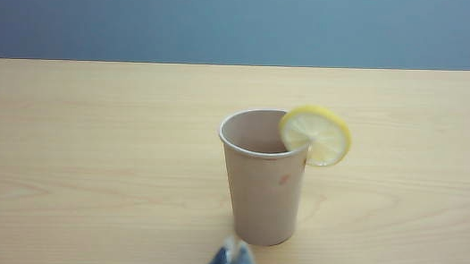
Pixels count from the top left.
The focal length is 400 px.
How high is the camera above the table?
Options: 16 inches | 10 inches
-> 10 inches
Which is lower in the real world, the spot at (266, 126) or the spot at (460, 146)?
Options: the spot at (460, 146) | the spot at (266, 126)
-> the spot at (460, 146)
